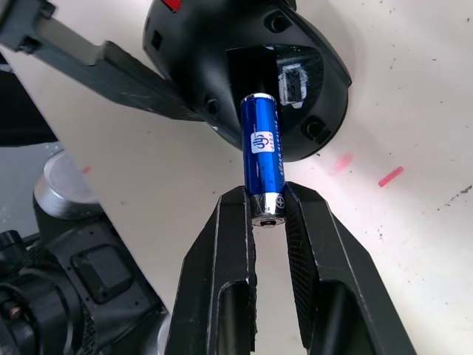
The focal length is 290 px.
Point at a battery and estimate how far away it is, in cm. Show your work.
Location: (264, 183)
Edges: (256, 93), (269, 227)
Apparent size = √((269 − 256)² + (227 − 93)²) = 135 px
Physical size ≈ 4.8 cm
Distance = focal length × physical size ÷ apparent size = 290 × 4.8 ÷ 135 = 10.3 cm
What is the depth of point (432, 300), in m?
0.112
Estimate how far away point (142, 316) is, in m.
0.297
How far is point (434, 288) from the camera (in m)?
0.112
